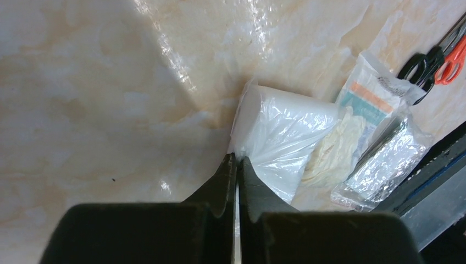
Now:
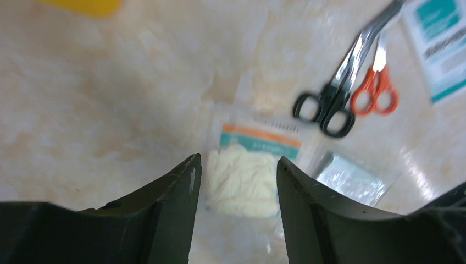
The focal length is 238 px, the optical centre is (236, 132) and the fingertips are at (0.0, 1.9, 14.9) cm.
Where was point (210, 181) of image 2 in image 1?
[321, 149]
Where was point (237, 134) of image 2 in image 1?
[355, 94]
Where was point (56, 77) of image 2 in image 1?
out of view
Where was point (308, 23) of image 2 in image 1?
out of view
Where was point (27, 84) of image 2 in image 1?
out of view
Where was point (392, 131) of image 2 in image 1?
[436, 100]
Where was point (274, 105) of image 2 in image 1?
[391, 64]
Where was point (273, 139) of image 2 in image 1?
[376, 102]
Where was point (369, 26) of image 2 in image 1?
out of view
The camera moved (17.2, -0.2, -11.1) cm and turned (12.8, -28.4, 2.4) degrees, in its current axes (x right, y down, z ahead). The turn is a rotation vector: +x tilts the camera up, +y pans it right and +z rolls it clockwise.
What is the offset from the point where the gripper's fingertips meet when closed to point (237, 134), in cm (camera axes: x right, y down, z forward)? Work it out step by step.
Match in image 1: (355, 94)
Lens distortion: small
With the camera's turn undone = (355, 94) rotated by (-12.8, 28.4, -2.4) degrees = (568, 132)
Parallax in x = 568 − 237 = 331 px
Pixels from centre = 568 − 236 = 332 px
Depth = (focal length × move right − pixels from centre × move ahead) ÷ parallax = (238 × 17.2 − 332 × (-11.1)) ÷ 331 = (4093.6 − (-3685.2)) ÷ 331 = 7778.8 ÷ 331 = 23.5 cm
Right of the camera = (x − centre x) × depth ÷ focal length = (237 − 236) × 23.5 ÷ 238 = 0.1 cm
Down from the camera = (y − centre y) × depth ÷ focal length = (134 − 132) × 23.5 ÷ 238 = 0.2 cm
From the fingertips = (right, down, depth) − fingertips = (0.1, 0.2, 23.5) − (0.0, 1.9, 14.9) = (0.1, -1.7, 8.6) cm
Would the fingertips close on that exact spot? no
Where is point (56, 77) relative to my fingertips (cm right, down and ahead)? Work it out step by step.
Match in image 1: out of view, so can't triangulate
Estimated depth ≈ 21.5 cm
Right of the camera ≈ -16.5 cm
Down from the camera ≈ -5.0 cm
From the fingertips = (right, down, depth) − fingertips = (-16.5, -5.0, 21.5) − (0.0, 1.9, 14.9) = (-16.5, -6.9, 6.6) cm
Would the fingertips close on that exact spot? no
